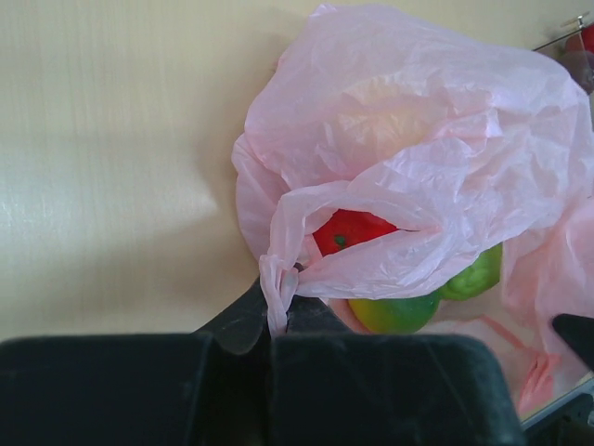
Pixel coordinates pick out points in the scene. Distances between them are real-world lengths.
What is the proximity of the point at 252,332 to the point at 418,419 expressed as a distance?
0.171 ft

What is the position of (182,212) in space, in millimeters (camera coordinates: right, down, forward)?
(-76, -10, 236)

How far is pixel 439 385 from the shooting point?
31 mm

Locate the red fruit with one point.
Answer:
(351, 229)

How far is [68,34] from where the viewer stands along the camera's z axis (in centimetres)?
20.9

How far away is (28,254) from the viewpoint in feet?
0.63

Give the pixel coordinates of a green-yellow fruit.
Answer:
[394, 312]

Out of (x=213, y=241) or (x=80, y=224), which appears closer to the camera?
(x=80, y=224)

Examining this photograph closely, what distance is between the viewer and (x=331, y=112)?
0.662 ft

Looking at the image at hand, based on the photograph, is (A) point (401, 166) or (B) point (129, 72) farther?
(B) point (129, 72)

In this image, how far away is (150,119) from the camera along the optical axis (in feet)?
0.75

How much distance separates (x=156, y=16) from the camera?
235mm

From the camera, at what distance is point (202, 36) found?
251 mm

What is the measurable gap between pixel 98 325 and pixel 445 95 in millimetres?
224

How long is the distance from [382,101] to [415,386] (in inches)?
7.09

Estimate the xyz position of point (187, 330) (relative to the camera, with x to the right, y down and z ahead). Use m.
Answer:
(-0.073, 0.066, 0.233)

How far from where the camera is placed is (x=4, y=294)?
186 mm

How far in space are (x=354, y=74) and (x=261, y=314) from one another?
15.6 centimetres

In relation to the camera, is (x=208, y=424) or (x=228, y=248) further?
(x=228, y=248)
